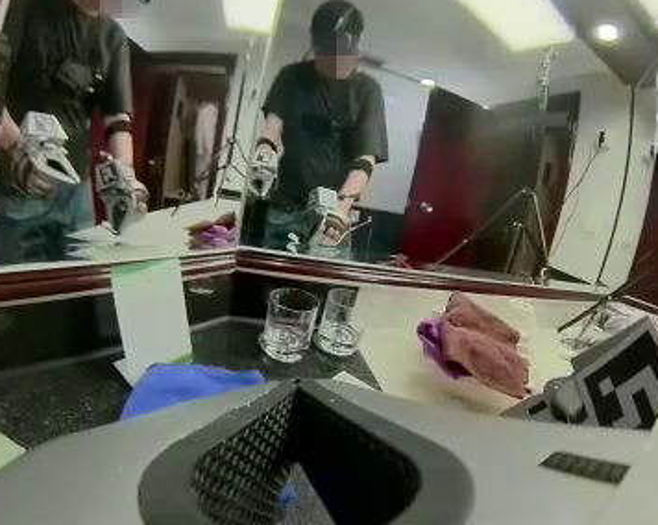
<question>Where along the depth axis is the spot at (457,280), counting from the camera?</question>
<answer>~59.6 centimeters</answer>
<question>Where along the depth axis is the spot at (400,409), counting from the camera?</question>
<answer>~8.2 centimeters</answer>
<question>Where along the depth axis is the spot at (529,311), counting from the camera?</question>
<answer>~58.2 centimeters</answer>
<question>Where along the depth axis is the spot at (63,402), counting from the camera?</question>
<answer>~20.9 centimeters</answer>
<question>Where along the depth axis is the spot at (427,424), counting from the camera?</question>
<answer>~7.0 centimeters</answer>
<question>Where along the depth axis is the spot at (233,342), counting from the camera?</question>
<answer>~42.3 centimeters</answer>
